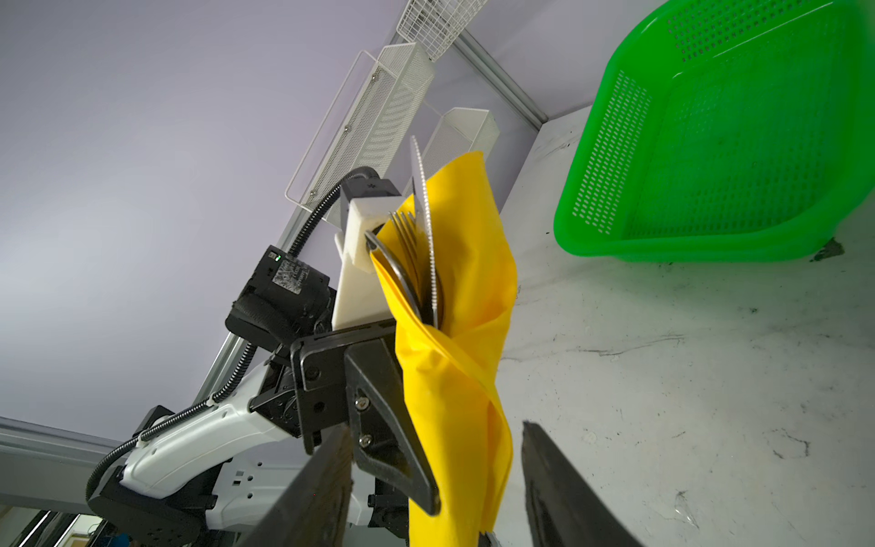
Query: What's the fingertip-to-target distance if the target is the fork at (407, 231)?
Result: 0.072 meters
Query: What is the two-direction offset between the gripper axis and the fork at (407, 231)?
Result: left by 0.008 meters, then up by 0.041 meters
